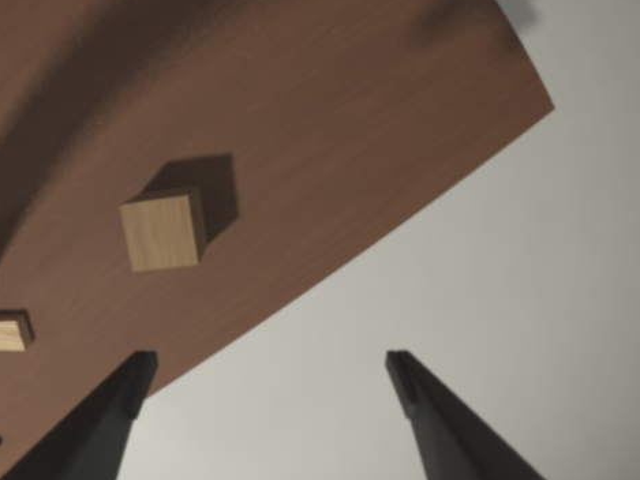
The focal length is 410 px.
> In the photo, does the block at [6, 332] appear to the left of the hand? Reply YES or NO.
YES
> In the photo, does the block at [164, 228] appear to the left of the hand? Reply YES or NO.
YES
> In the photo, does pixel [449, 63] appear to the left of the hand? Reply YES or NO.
NO
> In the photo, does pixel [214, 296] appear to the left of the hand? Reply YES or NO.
YES
